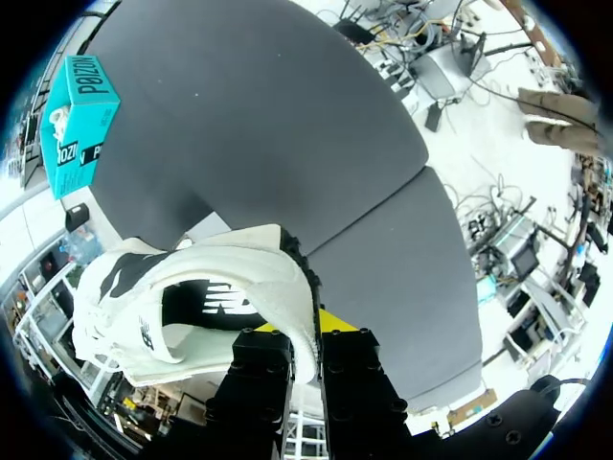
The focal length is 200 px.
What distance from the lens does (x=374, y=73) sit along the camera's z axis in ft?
0.80

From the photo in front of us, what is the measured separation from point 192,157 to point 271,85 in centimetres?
19.3

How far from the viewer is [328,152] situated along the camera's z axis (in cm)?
31.0

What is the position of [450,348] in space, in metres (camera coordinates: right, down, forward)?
(0.565, 0.444, 0.552)

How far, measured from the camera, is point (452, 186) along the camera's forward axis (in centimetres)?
102.9

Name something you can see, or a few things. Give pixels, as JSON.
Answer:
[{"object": "sneaker", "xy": [183, 307]}]

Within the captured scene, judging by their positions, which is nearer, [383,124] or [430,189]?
[383,124]

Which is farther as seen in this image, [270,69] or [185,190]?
[185,190]

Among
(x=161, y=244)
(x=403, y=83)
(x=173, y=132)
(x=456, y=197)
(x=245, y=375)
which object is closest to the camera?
(x=245, y=375)

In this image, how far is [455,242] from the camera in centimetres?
36.7

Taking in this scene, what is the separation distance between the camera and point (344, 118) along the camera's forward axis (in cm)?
28.4

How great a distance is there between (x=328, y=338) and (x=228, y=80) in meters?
0.39

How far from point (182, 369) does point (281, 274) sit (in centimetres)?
9.7

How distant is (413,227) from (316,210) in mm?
194

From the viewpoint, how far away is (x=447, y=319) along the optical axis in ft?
1.55

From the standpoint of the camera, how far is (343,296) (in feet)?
1.41

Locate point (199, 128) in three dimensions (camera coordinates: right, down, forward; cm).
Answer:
(-19.4, -19.2, 29.2)

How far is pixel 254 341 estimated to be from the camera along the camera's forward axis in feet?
0.26
